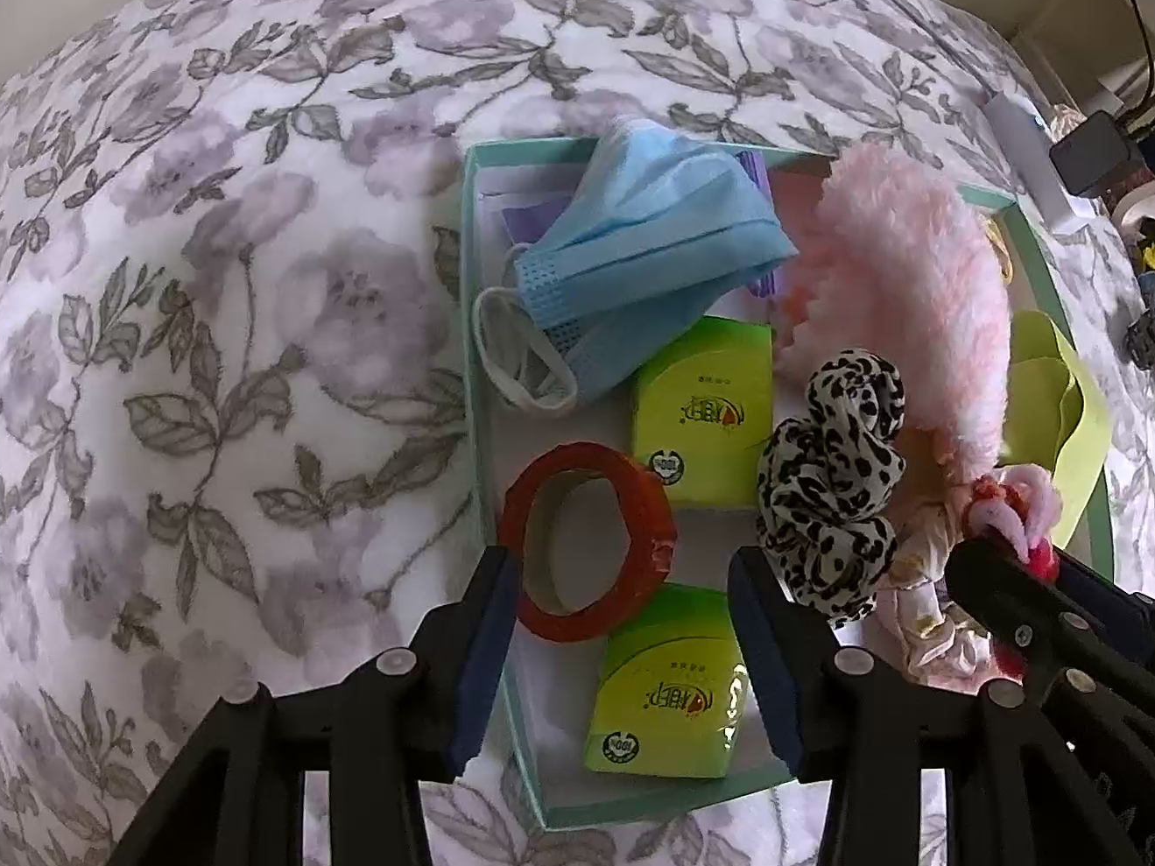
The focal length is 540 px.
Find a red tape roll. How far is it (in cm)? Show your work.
Pixel: (536, 495)
Opposite edges: (564, 444), (612, 630)
Span in pixels = √((612 - 564)² + (630 - 444)²) = 192 px
Physical span ≈ 5.6 cm
Distance from the camera = focal length · physical span / span in pixels = 540 · 5.6 / 192 = 15.8 cm
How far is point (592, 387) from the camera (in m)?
0.17
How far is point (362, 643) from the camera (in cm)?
15.9
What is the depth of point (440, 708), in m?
0.07
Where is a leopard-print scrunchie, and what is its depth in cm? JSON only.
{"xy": [828, 471], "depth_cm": 13.6}
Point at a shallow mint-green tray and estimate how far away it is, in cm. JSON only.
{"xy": [536, 151], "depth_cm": 18.3}
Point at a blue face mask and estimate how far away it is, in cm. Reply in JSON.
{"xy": [667, 226], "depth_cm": 14.6}
